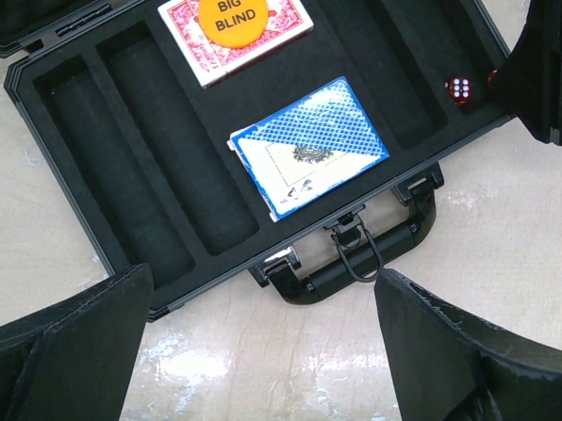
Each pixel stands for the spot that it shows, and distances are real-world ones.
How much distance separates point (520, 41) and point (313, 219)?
16.5 centimetres

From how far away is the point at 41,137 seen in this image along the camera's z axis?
0.945ft

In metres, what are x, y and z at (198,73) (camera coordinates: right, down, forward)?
(-0.058, -0.096, 0.284)

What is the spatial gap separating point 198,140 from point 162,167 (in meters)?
0.034

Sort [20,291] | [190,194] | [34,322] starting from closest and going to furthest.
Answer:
1. [34,322]
2. [190,194]
3. [20,291]

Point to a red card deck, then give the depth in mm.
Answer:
(274, 17), 285 mm

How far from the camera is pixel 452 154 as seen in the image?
0.347 m

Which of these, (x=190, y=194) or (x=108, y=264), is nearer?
(x=108, y=264)

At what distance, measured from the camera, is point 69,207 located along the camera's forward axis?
0.340 metres

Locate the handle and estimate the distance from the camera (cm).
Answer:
(355, 262), 31.9 cm

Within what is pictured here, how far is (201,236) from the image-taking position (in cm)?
29.1

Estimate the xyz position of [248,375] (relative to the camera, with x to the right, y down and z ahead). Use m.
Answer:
(-0.027, 0.138, 0.341)

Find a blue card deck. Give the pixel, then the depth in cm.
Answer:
(309, 147), 28.0 cm

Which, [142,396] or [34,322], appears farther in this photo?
[142,396]

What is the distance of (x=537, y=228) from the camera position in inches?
13.69

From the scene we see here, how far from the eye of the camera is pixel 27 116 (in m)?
0.288

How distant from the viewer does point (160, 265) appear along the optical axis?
1.002 feet

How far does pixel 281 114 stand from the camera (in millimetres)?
280

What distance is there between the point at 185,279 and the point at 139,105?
13.7cm

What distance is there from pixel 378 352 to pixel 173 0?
317 mm
